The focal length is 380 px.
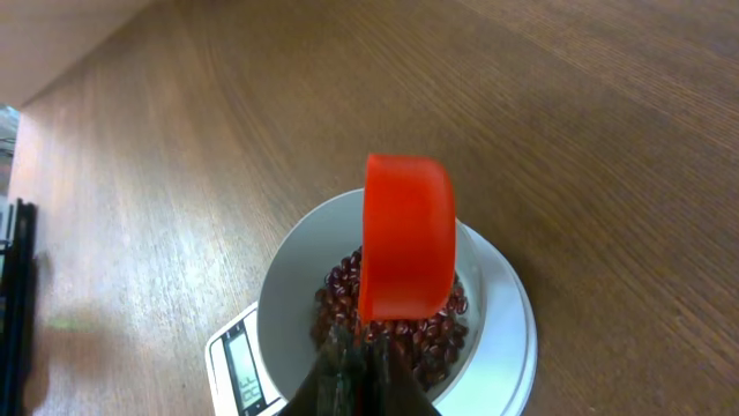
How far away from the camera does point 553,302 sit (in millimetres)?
227

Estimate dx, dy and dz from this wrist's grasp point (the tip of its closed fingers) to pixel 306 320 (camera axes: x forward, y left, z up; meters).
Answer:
(0.127, 0.035, -0.032)

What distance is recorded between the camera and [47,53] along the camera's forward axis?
2.415 ft

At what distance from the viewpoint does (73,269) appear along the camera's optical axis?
433mm

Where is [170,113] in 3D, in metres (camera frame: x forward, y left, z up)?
(0.512, 0.269, 0.129)

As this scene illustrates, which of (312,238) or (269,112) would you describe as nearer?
(312,238)

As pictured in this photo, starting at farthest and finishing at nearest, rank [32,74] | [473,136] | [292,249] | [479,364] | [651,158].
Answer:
1. [32,74]
2. [473,136]
3. [651,158]
4. [292,249]
5. [479,364]

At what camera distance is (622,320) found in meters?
0.210

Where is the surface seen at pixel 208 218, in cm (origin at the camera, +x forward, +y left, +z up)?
(38.1, 16.1, -1.2)

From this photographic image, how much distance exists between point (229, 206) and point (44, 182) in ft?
1.316

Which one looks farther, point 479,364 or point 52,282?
point 52,282

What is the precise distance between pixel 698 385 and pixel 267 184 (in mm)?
341

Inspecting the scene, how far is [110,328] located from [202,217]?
13.7 centimetres

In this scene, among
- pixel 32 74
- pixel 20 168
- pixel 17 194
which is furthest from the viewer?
pixel 32 74

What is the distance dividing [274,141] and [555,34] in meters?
0.285

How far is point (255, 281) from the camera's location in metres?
0.321

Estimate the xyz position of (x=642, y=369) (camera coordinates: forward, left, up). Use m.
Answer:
(0.197, -0.146, -0.086)

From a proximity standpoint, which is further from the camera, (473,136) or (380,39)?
(380,39)

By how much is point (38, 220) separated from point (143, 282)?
0.278m

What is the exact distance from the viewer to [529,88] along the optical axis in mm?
307

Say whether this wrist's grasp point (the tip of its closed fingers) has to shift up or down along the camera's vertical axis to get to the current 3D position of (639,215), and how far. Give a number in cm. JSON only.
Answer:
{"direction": "up", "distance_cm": 3.0}

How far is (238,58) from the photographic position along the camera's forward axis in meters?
0.510

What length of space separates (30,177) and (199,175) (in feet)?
1.261

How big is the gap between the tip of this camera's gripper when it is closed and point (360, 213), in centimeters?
13.0

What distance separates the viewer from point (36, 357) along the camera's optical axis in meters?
0.387

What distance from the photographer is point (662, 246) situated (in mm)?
219

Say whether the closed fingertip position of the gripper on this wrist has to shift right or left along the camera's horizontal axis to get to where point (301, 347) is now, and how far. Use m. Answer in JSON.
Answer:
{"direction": "left", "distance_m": 0.036}
